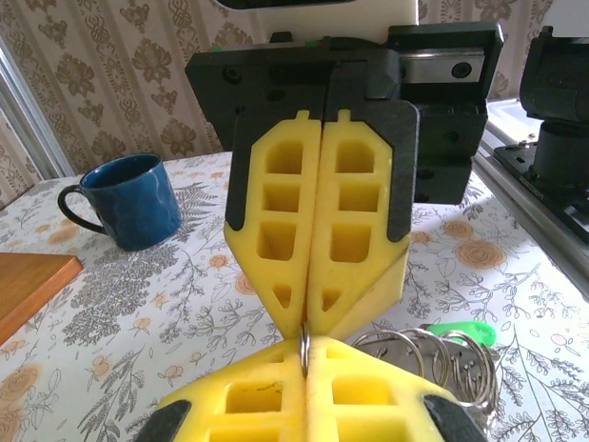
the surface at (77, 419) depth	25.5 cm
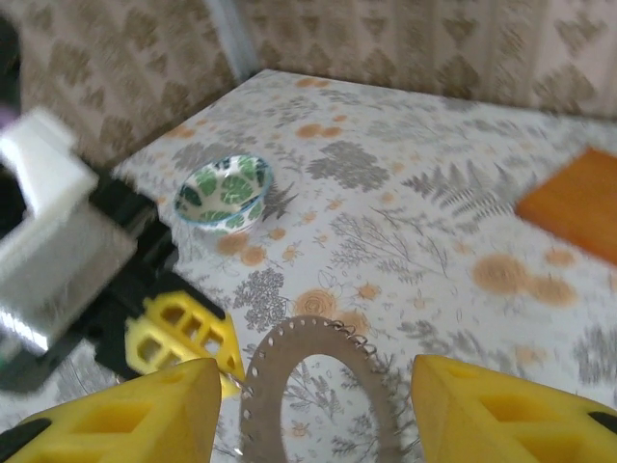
the surface at (288, 170) depth	53.4 cm
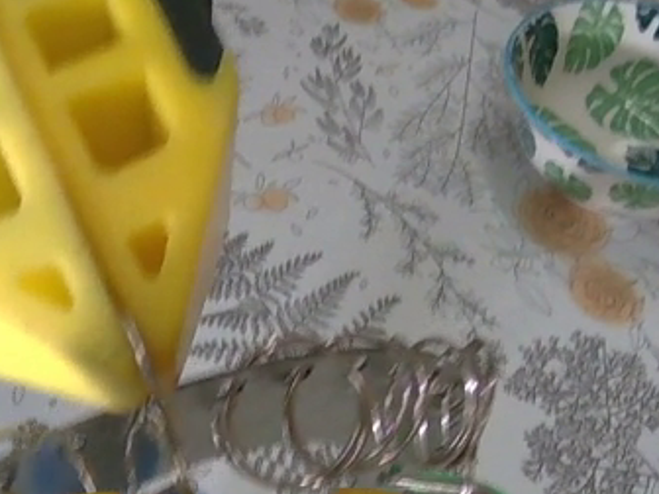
the surface at (16, 130) depth	8.1 cm
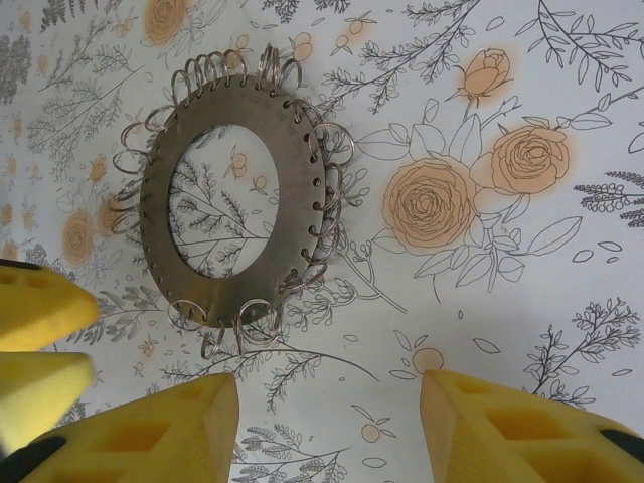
the surface at (286, 284) depth	19.5 cm
